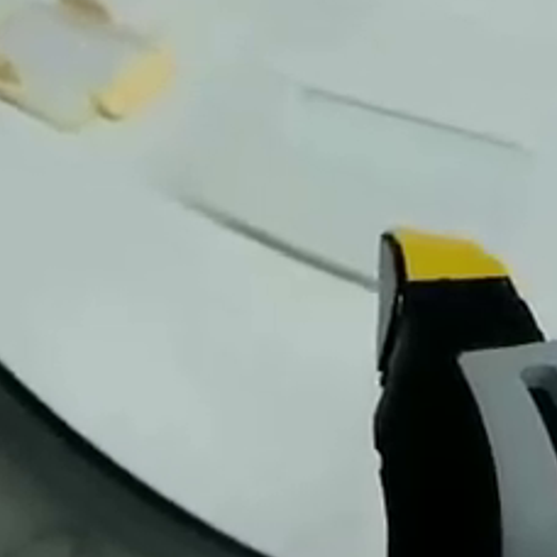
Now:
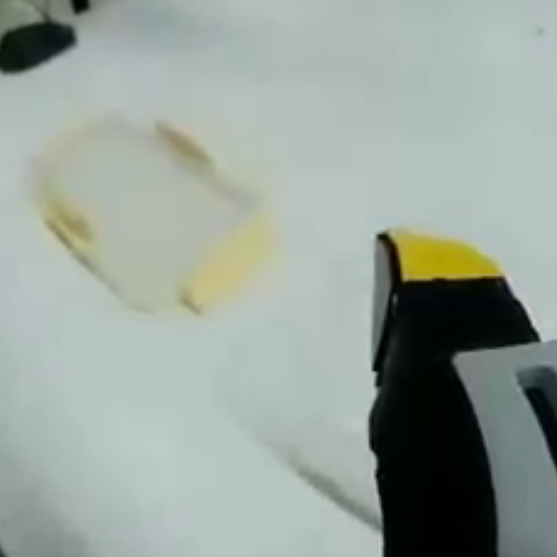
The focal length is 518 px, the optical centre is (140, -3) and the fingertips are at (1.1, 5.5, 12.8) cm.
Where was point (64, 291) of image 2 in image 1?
out of view
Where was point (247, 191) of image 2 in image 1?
[153, 36]
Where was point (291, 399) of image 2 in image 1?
[205, 169]
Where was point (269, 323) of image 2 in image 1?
[177, 118]
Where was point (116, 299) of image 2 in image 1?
[43, 125]
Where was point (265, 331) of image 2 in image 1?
[174, 124]
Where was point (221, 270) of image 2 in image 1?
[133, 86]
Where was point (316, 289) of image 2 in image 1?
[214, 89]
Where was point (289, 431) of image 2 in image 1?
[210, 194]
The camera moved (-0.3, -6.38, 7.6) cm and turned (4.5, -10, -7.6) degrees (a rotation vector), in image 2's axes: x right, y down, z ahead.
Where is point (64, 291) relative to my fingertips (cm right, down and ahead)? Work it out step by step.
Same point in image 1: out of view, so can't triangulate
Estimated depth ≈ 26.4 cm
Right of the camera ≈ -4.4 cm
Down from the camera ≈ 17.1 cm
From the fingertips = (right, down, depth) - fingertips = (-4.4, 17.1, 26.4) - (1.1, 5.5, 12.8) = (-5.5, 11.6, 13.6) cm
Would closing now pinch that exact spot? no
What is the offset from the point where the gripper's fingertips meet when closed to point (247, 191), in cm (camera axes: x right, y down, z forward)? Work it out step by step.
Same point in image 1: (153, 36)
Lens distortion: too large to triangulate
Estimated depth ≈ 32.3 cm
Right of the camera ≈ 7.1 cm
Down from the camera ≈ 13.0 cm
From the fingertips = (right, down, depth) - fingertips = (7.1, 13.0, 32.3) - (1.1, 5.5, 12.8) = (6.0, 7.5, 19.5) cm
Would closing now pinch that exact spot? no
